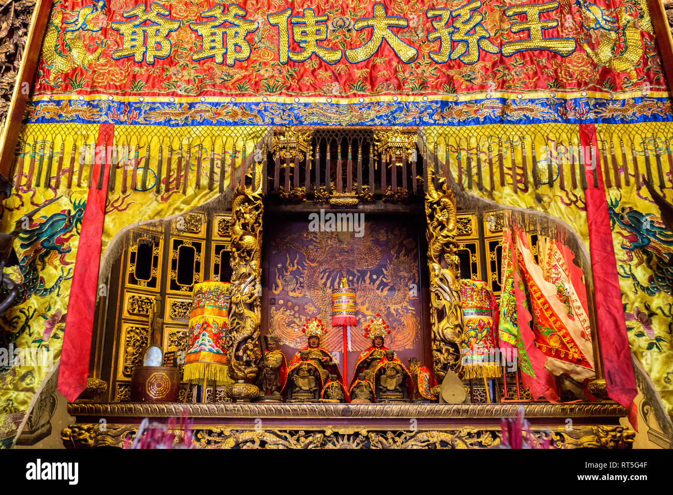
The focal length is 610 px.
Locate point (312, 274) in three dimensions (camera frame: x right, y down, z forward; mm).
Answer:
(-243, 270, 6184)

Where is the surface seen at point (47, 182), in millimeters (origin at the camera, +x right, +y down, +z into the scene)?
(-2405, -540, 5086)

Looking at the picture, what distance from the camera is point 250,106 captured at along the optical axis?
5.24 meters

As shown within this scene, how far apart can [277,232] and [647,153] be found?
3.48 metres

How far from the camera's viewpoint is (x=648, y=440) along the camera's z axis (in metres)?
4.49

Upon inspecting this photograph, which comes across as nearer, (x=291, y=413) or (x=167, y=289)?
(x=291, y=413)

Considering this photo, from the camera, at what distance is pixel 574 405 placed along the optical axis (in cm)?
441

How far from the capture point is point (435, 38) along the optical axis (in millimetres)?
5402

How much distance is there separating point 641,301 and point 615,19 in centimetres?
252

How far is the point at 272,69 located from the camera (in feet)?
17.6

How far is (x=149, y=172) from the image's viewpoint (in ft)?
16.7

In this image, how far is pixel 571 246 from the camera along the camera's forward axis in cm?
493

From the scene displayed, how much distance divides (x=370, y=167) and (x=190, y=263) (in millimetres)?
2104

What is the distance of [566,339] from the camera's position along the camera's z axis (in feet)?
16.5

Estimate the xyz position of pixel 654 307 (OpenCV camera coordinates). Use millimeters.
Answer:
(2473, 466, 4762)

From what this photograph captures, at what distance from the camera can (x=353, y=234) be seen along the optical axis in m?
6.36

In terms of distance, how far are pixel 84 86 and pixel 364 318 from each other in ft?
10.8

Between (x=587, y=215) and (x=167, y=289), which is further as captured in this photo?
(x=167, y=289)

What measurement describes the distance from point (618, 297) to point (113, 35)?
189 inches

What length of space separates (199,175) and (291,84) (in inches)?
45.0
